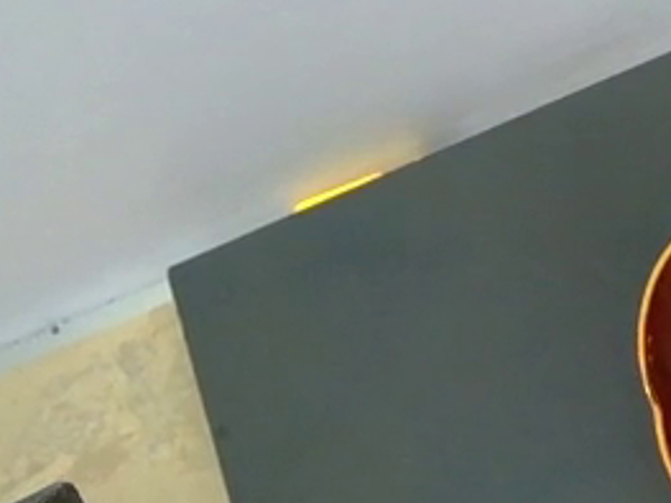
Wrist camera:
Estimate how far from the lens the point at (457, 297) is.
The point at (457, 297) sits about 51.6 centimetres away.
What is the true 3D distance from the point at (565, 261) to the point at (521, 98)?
Looks like 15.1 centimetres.
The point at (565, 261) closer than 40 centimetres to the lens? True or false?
False
